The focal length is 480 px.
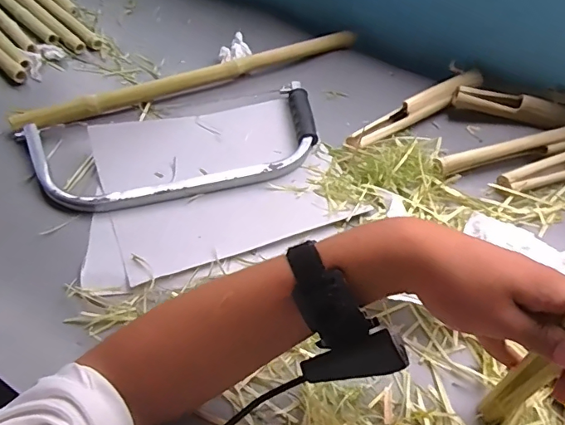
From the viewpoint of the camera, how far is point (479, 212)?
54.1 cm

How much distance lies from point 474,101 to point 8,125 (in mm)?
595

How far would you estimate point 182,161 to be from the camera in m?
0.577

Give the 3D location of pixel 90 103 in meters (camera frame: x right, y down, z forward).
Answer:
(-0.238, -0.135, 0.596)

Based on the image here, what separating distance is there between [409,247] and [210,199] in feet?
0.975

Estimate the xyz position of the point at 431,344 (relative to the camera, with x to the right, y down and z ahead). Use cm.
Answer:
(14.0, 12.4, 44.4)

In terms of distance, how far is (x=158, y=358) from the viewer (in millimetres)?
333

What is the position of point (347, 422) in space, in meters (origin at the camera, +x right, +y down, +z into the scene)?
(0.054, 0.173, 0.390)

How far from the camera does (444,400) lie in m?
0.409

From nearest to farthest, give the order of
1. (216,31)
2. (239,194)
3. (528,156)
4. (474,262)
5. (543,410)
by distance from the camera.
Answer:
(474,262)
(543,410)
(239,194)
(528,156)
(216,31)

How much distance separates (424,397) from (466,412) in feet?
0.123

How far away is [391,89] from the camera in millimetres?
718

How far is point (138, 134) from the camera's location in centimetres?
57.7

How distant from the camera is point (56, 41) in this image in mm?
693

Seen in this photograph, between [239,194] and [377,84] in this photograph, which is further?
[377,84]

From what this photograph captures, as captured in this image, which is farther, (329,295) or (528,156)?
(528,156)

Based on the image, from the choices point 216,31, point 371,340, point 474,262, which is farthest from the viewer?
point 216,31

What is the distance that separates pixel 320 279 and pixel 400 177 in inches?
11.91

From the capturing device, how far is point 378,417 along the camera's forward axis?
0.396 m

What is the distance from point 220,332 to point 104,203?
25.8 cm

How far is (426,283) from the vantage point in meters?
0.291

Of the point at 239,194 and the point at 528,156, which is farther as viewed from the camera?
the point at 528,156

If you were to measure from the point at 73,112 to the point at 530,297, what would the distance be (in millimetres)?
534
